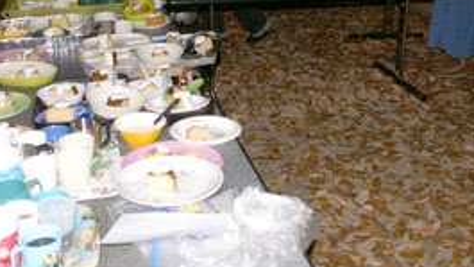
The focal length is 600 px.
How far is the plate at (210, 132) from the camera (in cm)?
163.1
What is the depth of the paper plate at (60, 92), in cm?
183.1
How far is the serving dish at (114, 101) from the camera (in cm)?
185.4
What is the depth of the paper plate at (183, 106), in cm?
180.3
